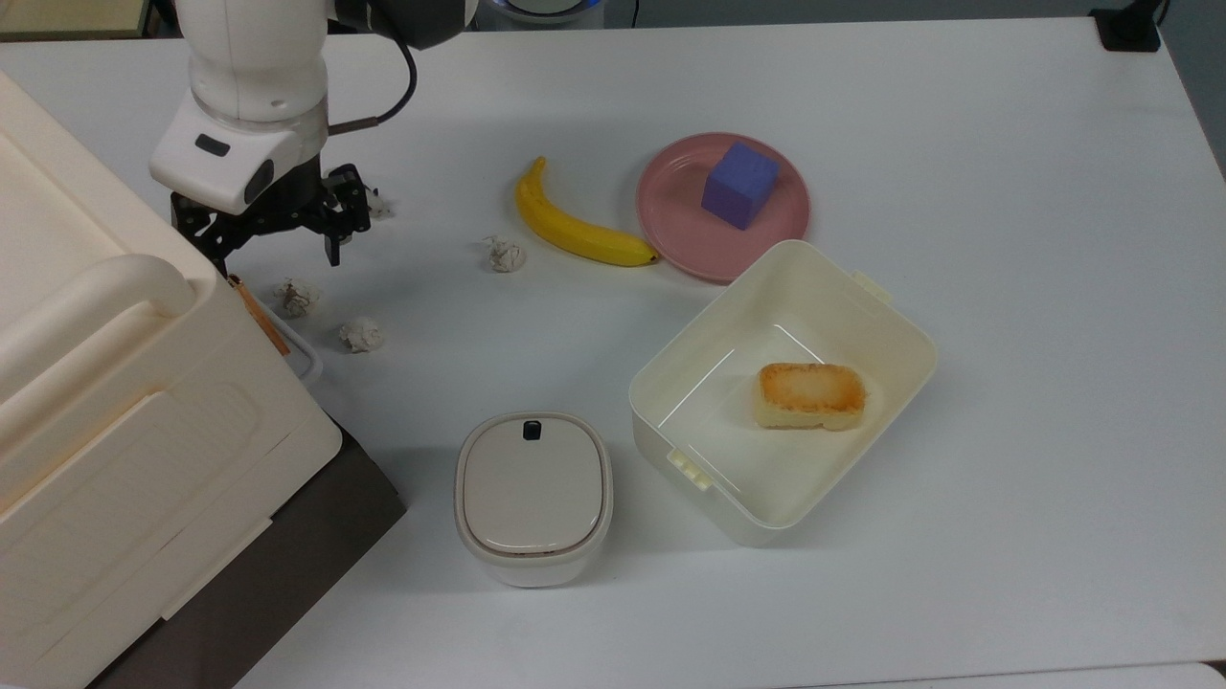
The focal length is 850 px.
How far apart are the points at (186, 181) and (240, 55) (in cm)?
9.5
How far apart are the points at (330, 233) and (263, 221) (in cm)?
6.8
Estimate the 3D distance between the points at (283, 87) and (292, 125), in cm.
3.1
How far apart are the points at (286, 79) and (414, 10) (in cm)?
9.5
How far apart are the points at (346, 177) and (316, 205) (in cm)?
3.3
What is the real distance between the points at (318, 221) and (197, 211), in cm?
9.0
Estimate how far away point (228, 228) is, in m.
0.683
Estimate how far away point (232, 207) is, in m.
0.551
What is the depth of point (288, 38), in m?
0.507
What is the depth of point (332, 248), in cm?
74.8
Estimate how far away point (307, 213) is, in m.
0.687
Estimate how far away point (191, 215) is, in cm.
64.0
